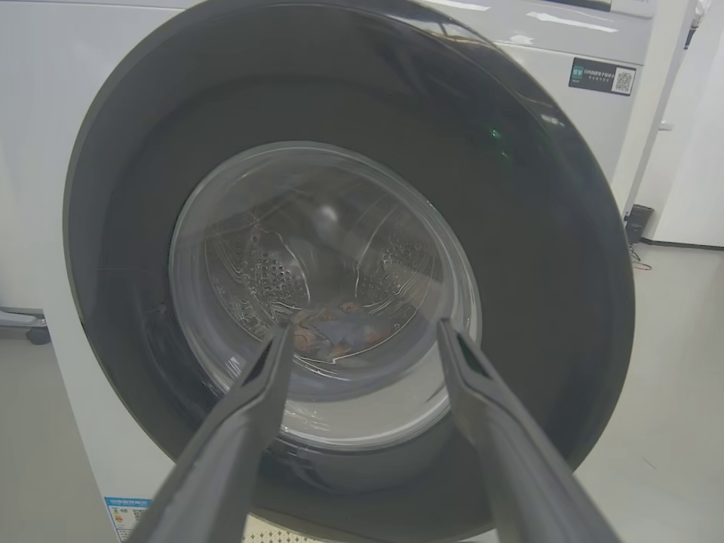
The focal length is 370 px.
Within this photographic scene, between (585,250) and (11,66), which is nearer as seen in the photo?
(585,250)

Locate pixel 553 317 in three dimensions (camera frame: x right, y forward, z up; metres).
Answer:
(0.114, 0.219, -0.027)

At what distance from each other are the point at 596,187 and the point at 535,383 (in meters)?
0.126

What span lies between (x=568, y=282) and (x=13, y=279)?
125.4 cm

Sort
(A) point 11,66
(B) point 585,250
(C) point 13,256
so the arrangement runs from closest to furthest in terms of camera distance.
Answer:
(B) point 585,250 < (A) point 11,66 < (C) point 13,256

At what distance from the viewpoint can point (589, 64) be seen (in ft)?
0.878

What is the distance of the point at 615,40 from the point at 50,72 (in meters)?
0.415

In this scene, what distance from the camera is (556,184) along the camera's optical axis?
18.4cm

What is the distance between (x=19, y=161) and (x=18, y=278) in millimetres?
892

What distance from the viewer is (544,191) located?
0.188 m

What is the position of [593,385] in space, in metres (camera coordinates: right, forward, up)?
(0.140, 0.219, -0.069)

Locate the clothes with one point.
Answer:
(345, 335)

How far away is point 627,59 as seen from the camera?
269mm

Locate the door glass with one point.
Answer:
[326,302]

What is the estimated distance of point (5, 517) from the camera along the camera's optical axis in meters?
0.482

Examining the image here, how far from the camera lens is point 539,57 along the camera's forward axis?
0.263 m

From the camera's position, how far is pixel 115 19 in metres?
0.262

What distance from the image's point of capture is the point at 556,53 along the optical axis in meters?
0.262
